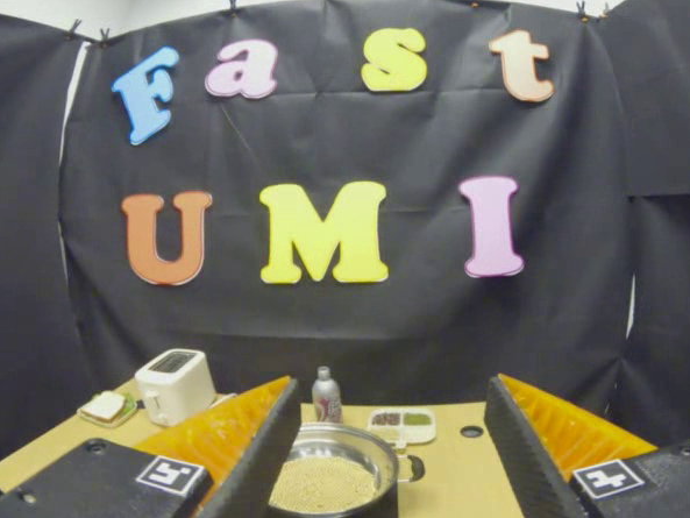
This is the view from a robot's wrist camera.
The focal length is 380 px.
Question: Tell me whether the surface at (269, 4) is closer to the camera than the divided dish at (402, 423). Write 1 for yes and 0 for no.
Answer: 0

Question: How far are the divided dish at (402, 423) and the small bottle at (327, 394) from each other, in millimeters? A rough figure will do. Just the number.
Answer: 201

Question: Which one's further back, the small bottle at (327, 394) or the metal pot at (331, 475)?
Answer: small bottle

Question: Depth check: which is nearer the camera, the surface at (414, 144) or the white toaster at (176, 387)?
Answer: white toaster at (176, 387)

